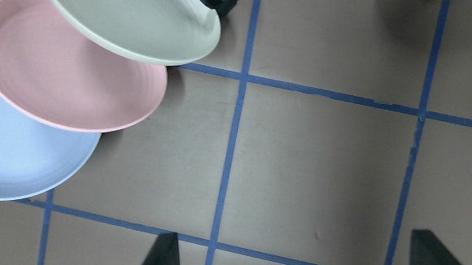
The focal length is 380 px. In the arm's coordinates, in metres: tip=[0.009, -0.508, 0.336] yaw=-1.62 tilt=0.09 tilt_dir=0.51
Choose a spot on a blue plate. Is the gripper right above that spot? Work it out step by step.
Blue plate: at (41, 155)
Spot straight below the gripper: (286, 137)
Offset right in the picture ≈ -0.314 m
Offset up in the picture ≈ -0.013 m
Picture right, in the arm's axes = (cos(yaw), sin(yaw)) = (cos(-1.62), sin(-1.62)) = (-0.049, -0.999)
Picture up, in the arm's axes = (-sin(yaw), cos(yaw)) = (0.999, -0.049)
Move = offset right * picture right + offset up * picture up = -0.314 * (-0.049, -0.999) + (-0.013) * (0.999, -0.049) = (0.002, 0.314) m
Goal = tip + move = (0.009, -0.508) + (0.002, 0.314) = (0.011, -0.194) m
Length of the move = sqrt(0.002^2 + 0.314^2) = 0.314 m
Lined up (within 0.02 m)? 0.314 >= 0.02, so no
